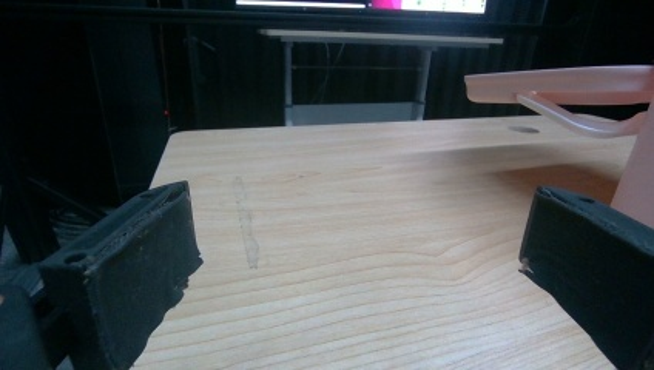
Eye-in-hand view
**Question:** What's the as-the-crow-flies distance from the box wall at (636, 181) to the spot at pixel (101, 105) (cm)?
**Answer:** It comes to 129.2cm.

**Question:** How distant is the spot at pixel (298, 111) from the spot at pixel (478, 285) (cm)?
**Answer:** Around 119.8cm.

**Question:** Checking: how far is the box wall at (636, 181) from my camera right now (cm)?
**Answer:** Maybe 22.4cm.

